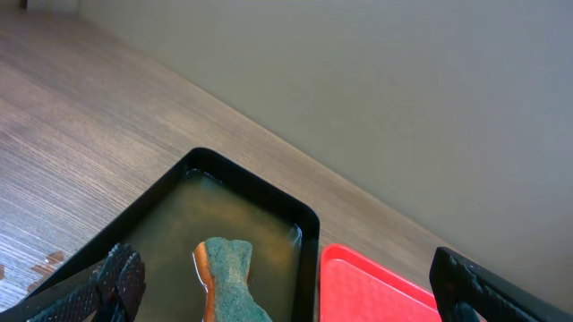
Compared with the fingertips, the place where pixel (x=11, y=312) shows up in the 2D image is lower.
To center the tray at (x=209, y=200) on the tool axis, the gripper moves 9 centimeters to the left and 13 centimeters down.
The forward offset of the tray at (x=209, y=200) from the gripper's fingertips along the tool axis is 23 centimeters.
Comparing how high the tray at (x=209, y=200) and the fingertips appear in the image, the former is higher.
